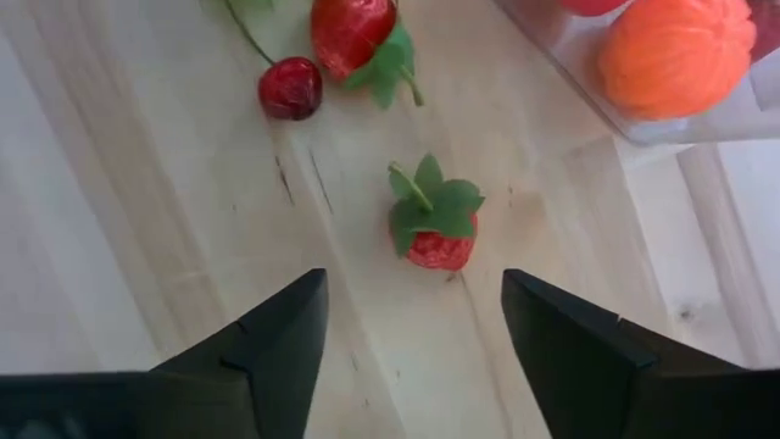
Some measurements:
need width of the cherry
(Unit: cm)
2.1 cm.
What's the depth to the cherry?
A) 13.0 cm
B) 6.3 cm
A
What's the z-distance of the small strawberry from the camera?
A) 8.9 cm
B) 19.0 cm
C) 13.0 cm
D) 6.1 cm
C
